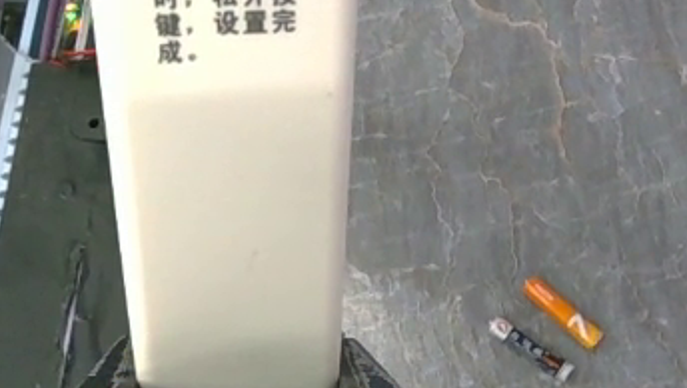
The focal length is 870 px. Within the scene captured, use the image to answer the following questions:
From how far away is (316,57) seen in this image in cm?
9.6

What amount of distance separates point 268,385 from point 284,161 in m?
0.04

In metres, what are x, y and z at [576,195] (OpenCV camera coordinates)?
(0.115, 0.001, 0.449)

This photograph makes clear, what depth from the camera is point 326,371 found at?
4.69 inches

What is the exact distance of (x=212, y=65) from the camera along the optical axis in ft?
0.31

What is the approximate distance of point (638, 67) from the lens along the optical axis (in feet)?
1.54

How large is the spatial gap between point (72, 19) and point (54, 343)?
19.8 centimetres

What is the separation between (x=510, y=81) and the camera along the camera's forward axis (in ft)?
1.56

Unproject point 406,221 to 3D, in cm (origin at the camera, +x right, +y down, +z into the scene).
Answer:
(3.1, 1.5, 45.2)

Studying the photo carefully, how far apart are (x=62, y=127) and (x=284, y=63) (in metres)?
0.42

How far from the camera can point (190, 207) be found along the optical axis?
103 millimetres

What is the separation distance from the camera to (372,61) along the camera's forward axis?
1.595ft

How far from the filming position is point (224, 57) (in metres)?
0.09

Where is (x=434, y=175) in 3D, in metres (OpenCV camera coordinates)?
(0.046, -0.009, 0.460)

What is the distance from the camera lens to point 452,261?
0.44 m
